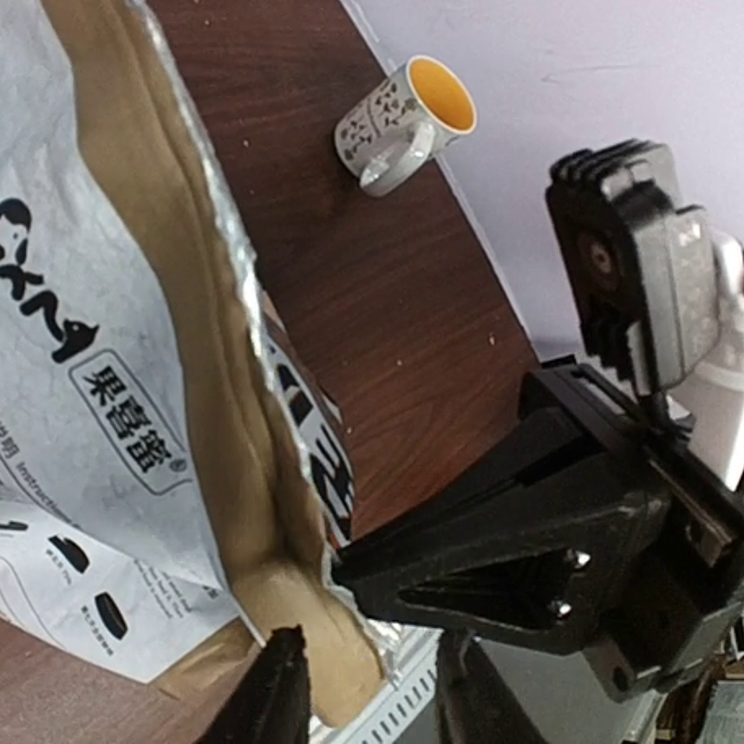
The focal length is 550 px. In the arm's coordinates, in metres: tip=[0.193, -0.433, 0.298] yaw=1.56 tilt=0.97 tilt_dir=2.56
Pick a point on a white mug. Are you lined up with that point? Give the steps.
White mug: pixel (420, 111)
Going straight down, the gripper lands at: (195, 606)
Error right in the picture ~ 0.175 m
Error up in the picture ~ 0.374 m
Picture right, in the arm's axes = (cos(yaw), sin(yaw)) = (cos(1.56), sin(1.56)) = (0.011, 1.000)
Picture up, in the arm's axes = (-sin(yaw), cos(yaw)) = (-1.000, 0.011)
Move = error right * picture right + error up * picture up = 0.175 * (0.011, 1.000) + 0.374 * (-1.000, 0.011) = (-0.372, 0.179) m
Goal = tip + move = (0.193, -0.433) + (-0.372, 0.179) = (-0.179, -0.254) m
Distance to move = sqrt((-0.372)**2 + 0.179**2) = 0.413 m
Lined up (within 0.02 m)? 0.413 >= 0.02, so no
